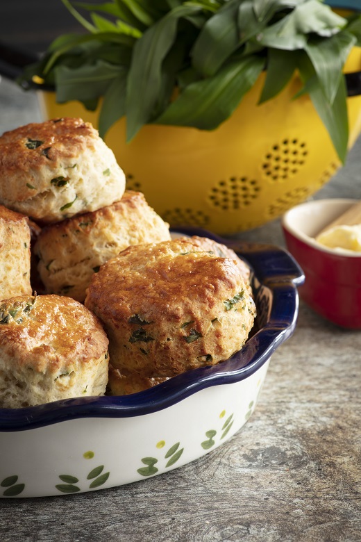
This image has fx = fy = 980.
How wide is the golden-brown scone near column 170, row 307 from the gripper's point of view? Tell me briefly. Best guess: 3.1 inches.
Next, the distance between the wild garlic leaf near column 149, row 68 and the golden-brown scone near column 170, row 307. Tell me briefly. I get 7.8 inches.
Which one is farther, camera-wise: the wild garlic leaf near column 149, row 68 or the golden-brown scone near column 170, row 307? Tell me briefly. The wild garlic leaf lies farther out.
